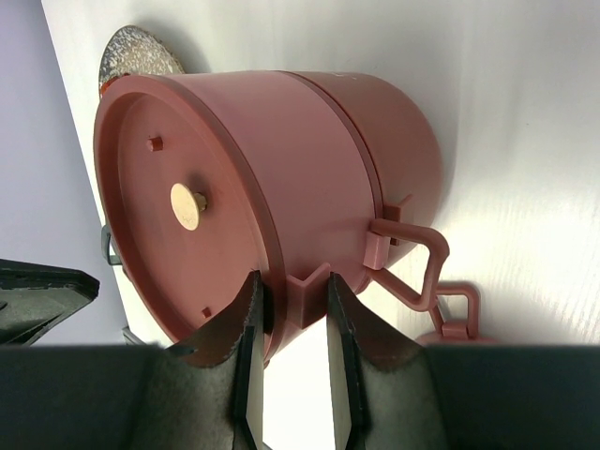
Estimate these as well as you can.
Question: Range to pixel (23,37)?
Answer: about 634 mm

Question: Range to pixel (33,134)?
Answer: about 674 mm

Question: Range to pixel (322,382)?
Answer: about 406 mm

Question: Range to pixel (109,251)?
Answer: about 652 mm

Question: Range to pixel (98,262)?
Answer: about 811 mm

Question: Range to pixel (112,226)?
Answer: about 218 mm

